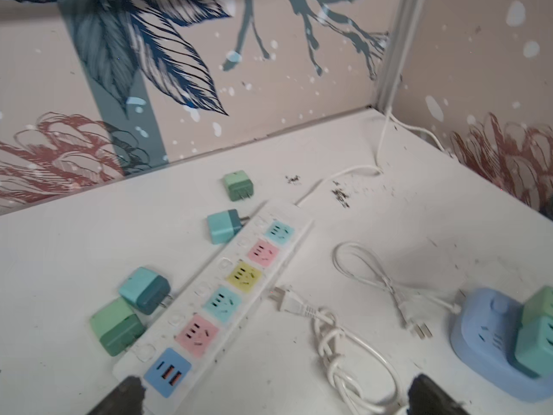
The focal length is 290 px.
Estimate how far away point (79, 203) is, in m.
0.48
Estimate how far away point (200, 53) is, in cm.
51.5
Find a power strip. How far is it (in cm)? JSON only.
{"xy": [186, 341], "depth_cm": 30.5}
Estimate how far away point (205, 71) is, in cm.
53.7
